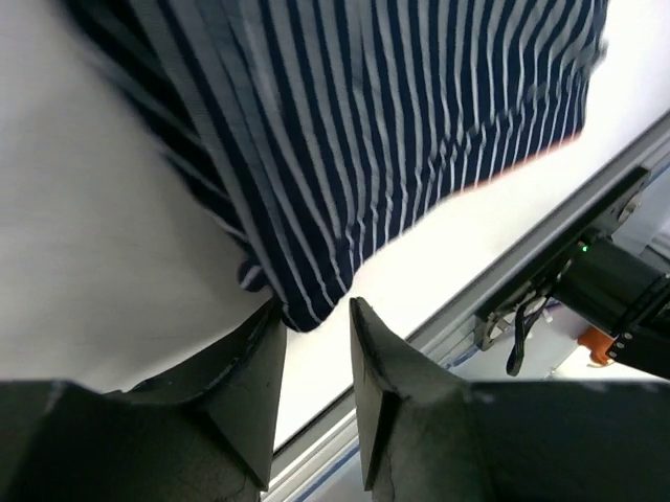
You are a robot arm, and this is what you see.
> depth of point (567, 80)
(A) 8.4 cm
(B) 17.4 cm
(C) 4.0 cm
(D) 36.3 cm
(B) 17.4 cm
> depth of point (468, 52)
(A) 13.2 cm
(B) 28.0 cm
(A) 13.2 cm
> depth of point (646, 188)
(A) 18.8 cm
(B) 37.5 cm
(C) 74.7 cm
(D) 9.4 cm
(B) 37.5 cm
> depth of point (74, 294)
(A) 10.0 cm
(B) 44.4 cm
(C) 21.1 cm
(A) 10.0 cm
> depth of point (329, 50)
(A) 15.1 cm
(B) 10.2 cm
(B) 10.2 cm
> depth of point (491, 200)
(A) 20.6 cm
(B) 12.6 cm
(A) 20.6 cm
